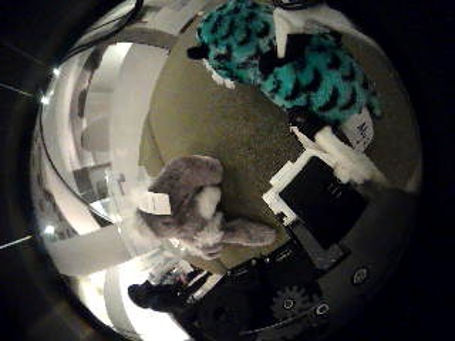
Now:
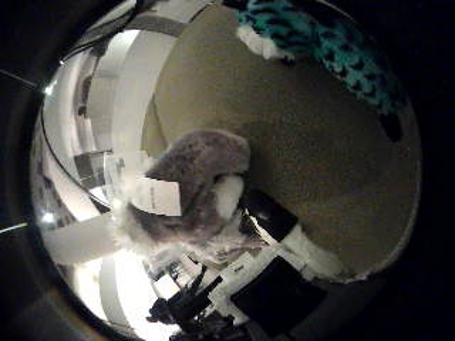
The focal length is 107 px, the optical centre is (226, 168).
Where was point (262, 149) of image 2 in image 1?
[232, 165]
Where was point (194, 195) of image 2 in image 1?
[180, 202]
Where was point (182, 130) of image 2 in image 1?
[174, 149]
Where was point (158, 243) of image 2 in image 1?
[158, 236]
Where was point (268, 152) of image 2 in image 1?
[236, 167]
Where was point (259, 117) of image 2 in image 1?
[227, 140]
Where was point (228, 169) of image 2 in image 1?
[204, 182]
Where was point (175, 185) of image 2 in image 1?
[166, 195]
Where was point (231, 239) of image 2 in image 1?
[211, 235]
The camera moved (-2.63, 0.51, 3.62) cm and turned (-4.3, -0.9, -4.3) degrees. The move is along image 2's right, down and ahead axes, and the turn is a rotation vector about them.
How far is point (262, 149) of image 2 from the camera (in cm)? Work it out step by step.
In image 1: (232, 165)
Lens distortion: small
Without the rotation = (232, 165) rotated by (4.3, 0.9, 4.3) degrees = (234, 157)
Shift in x = 234 - 262 = -28 px
Pixels from centre = 234 - 226 = 8 px
Depth = (focal length × move right - pixels from centre × move ahead) / shift = (107 × (-2.63) - 8 × 3.62) / (-28) = (-281.41 - 28.96) / (-28) = -310.37 / (-28) = 11.1 cm
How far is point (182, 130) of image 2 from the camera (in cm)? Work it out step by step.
In image 1: (174, 149)
Lens distortion: small
Without the rotation = (174, 149) rotated by (4.3, 0.9, 4.3) degrees = (177, 137)
Shift in y = 137 - 130 = 7 px, too small to triangulate
Depth by eye ≈ 20.3 cm
